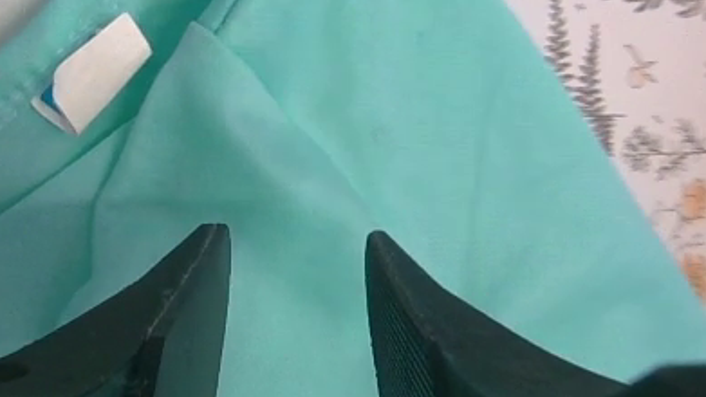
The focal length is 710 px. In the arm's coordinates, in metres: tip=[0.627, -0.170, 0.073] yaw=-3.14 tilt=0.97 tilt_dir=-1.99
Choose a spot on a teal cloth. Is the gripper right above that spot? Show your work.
Teal cloth: at (342, 83)
Going straight down, the gripper lands at: (219, 224)
Offset right in the image: about 0.039 m
Offset up in the image: about 0.038 m
Image right, in the arm's axes = (cos(yaw), sin(yaw)) = (cos(-3.14), sin(-3.14)) = (-1.000, -0.002)
Image up, in the arm's axes = (-sin(yaw), cos(yaw)) = (0.002, -1.000)
Move = offset right * image right + offset up * image up = 0.039 * (-1.000, -0.002) + 0.038 * (0.002, -1.000) = (-0.039, -0.038) m
Goal = tip + move = (0.627, -0.170) + (-0.039, -0.038) = (0.588, -0.208) m
Length of the move = sqrt((-0.039)^2 + (-0.038)^2) = 0.054 m
Lined up (within 0.02 m)? 0.054 >= 0.02, so no
